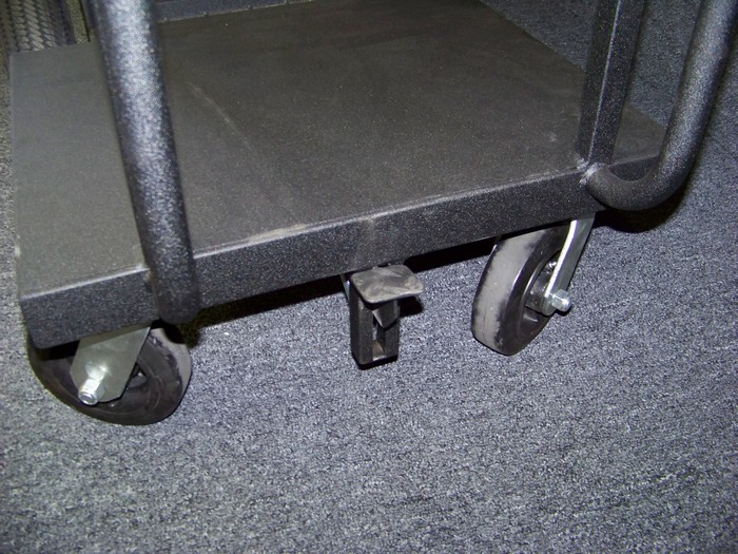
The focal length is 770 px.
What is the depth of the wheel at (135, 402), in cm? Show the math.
Edge pixels: (36, 375), (192, 362)
True size ≈ 14.2 cm
Apparent size = sqrt((192 - 36)^2 + (375 - 362)^2) = 157 px
Depth = focal length * true size / apparent size = 770 * 14.2 / 157 = 69.6 cm
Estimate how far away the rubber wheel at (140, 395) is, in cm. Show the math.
Edge pixels: (37, 377), (192, 364)
True size ≈ 14.1 cm
Apparent size = sqrt((192 - 37)^2 + (377 - 364)^2) = 156 px
Depth = focal length * true size / apparent size = 770 * 14.1 / 156 = 69.6 cm
